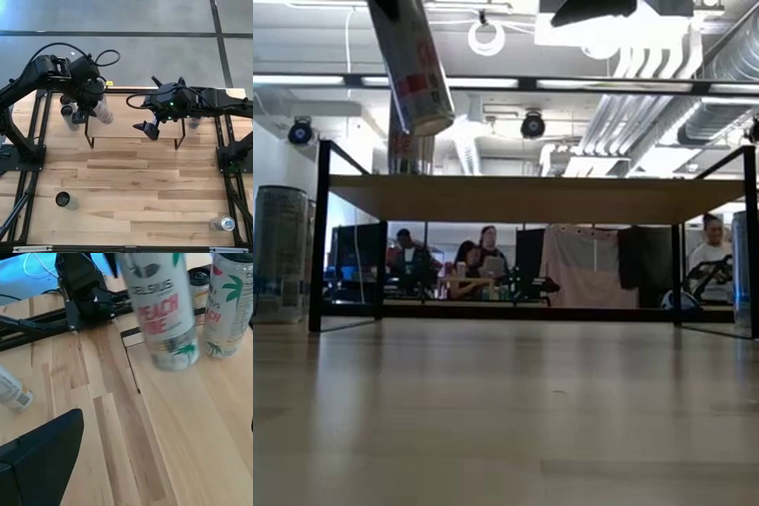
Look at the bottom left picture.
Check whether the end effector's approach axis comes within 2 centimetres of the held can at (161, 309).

No.

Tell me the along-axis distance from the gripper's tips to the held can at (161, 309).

114 millimetres.

